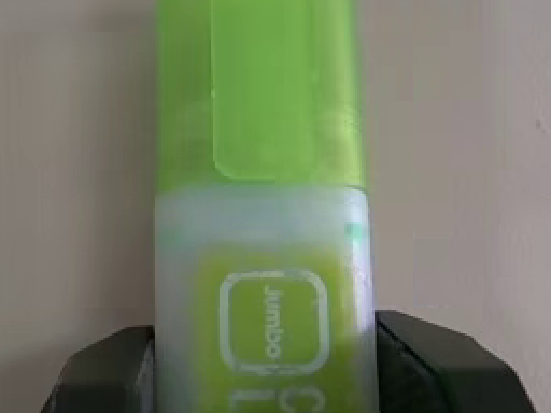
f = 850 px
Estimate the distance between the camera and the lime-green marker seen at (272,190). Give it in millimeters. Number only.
90

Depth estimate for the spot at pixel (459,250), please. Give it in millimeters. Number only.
113

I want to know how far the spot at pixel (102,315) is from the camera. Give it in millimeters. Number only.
104

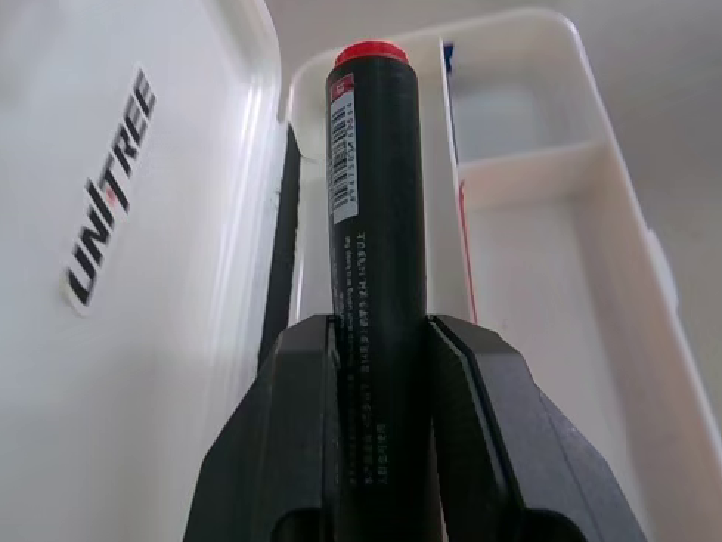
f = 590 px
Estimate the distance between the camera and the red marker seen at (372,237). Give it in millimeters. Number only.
97

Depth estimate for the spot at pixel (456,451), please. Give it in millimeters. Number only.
75

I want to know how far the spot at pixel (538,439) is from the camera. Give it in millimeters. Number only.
64

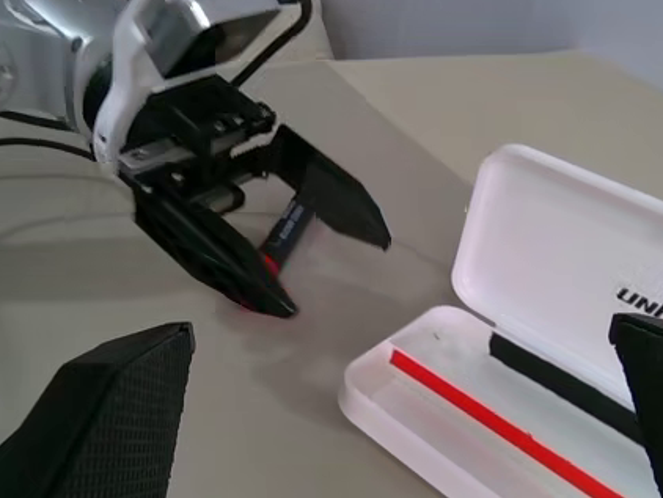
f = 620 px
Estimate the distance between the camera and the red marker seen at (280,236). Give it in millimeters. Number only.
388

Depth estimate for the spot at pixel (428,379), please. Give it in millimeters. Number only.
298

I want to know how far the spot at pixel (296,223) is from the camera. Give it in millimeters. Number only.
397

